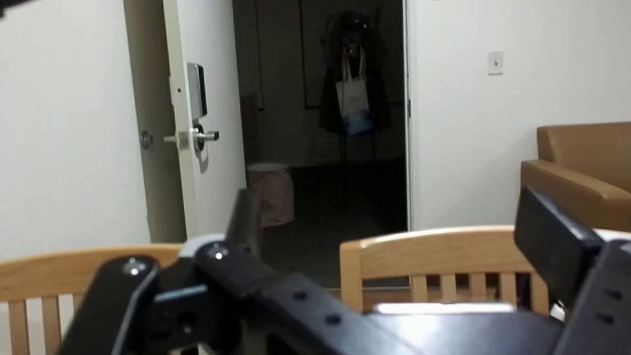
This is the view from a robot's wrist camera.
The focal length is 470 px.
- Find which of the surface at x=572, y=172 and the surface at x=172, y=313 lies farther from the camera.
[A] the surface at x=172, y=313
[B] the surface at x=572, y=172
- B
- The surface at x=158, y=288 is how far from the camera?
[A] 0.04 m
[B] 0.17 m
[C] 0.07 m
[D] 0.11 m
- D
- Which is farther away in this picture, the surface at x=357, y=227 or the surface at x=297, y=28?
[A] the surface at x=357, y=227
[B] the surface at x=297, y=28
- B
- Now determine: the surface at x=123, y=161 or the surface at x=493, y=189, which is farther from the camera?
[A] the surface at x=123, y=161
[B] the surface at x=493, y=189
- B
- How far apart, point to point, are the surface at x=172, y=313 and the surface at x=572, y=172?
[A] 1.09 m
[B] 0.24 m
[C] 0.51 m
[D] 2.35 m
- D
